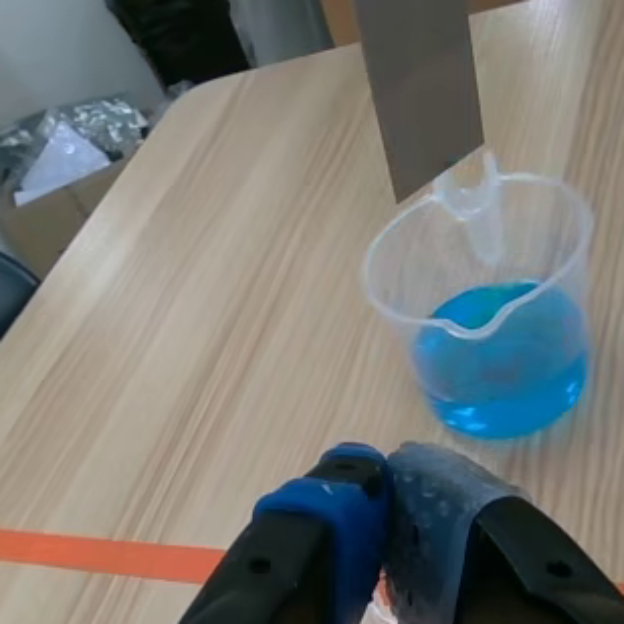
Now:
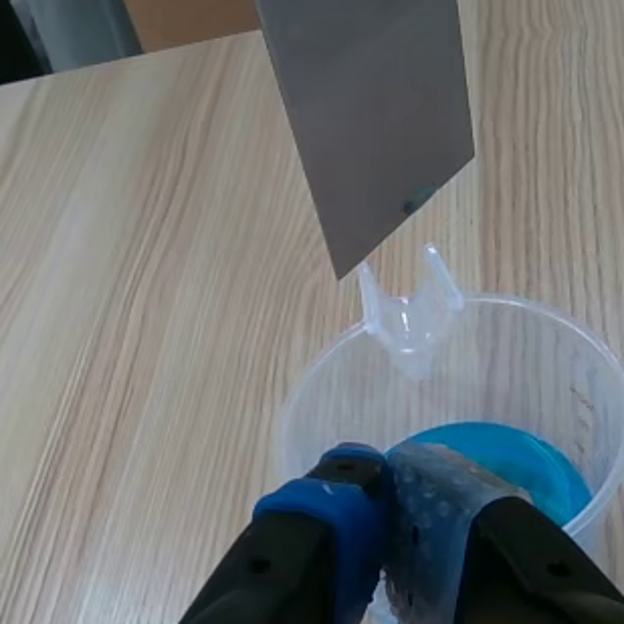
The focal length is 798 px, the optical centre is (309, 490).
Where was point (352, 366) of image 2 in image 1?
[421, 224]
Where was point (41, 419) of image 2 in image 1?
[221, 302]
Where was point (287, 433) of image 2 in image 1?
[370, 259]
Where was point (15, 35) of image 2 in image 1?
[235, 54]
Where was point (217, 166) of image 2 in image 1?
[372, 130]
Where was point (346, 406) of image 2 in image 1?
[416, 253]
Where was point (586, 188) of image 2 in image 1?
out of view
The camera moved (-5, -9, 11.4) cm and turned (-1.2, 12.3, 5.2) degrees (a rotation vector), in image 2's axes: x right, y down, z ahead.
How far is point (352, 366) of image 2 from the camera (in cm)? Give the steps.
In image 1: (421, 224)
Lens distortion: small
With the camera's turn undone = (421, 224) rotated by (1.2, -12.3, -5.2) degrees = (224, 205)
Disparity in y = 205 - 366 = -161 px
Pixels from centre = 205 - 490 = -285 px
Depth = (focal length * move down - pixels from centre * move ahead) / disparity = (798 * (-9) - (-285) * 11.4) / (-161) = (-7182 - (-3249)) / (-161) = -3933 / (-161) = 24.4 cm
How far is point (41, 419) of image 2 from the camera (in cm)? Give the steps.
In image 1: (221, 302)
Lens distortion: small
With the camera's turn undone = (221, 302) rotated by (1.2, -12.3, -5.2) degrees = (21, 291)
Disparity in y = 291 - 419 = -128 px
Pixels from centre = 291 - 490 = -199 px
Depth = (focal length * move down - pixels from centre * move ahead) / disparity = (798 * (-9) - (-199) * 11.4) / (-128) = (-7182 - (-2268.6)) / (-128) = -4913.4 / (-128) = 38.4 cm
